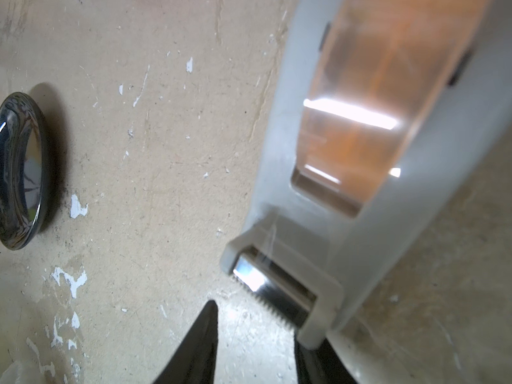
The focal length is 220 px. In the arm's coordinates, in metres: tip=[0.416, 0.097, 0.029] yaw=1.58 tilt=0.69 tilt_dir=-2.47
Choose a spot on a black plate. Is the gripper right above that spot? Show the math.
Black plate: pixel (18, 160)
Where the gripper would land: (270, 298)
Offset right in the picture ≈ -0.292 m
Offset up in the picture ≈ 0.087 m
Picture right, in the arm's axes = (cos(yaw), sin(yaw)) = (cos(1.58), sin(1.58)) = (-0.009, 1.000)
Picture up, in the arm's axes = (-sin(yaw), cos(yaw)) = (-1.000, -0.009)
Move = offset right × picture right + offset up × picture up = -0.292 × (-0.009, 1.000) + 0.087 × (-1.000, -0.009) = (-0.084, -0.293) m
Target = tip + move = (0.416, 0.097) + (-0.084, -0.293) = (0.332, -0.196) m
Distance to move = √((-0.084)² + (-0.293)²) = 0.305 m
Lined up (within 0.02 m)? 0.305 ≥ 0.02, so no
